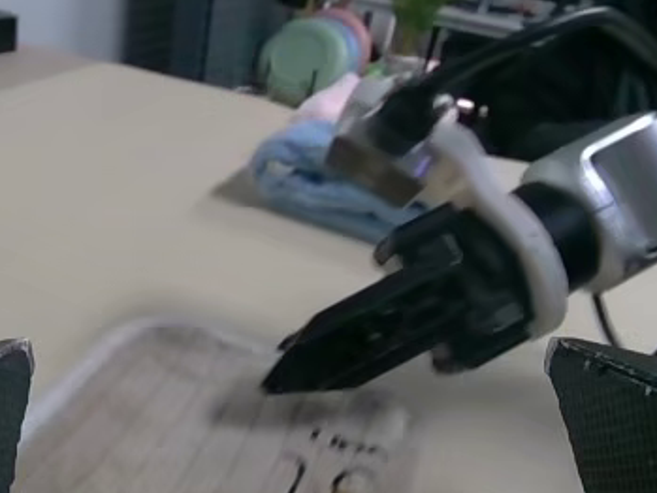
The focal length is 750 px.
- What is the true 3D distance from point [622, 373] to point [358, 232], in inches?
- around 15.9 inches
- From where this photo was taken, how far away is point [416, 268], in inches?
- around 10.2 inches
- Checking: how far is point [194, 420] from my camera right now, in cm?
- around 26.9 centimeters
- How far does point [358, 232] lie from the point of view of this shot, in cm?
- around 49.3 centimeters
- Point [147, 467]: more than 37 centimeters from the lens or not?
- no
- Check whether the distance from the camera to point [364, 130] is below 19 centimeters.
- no
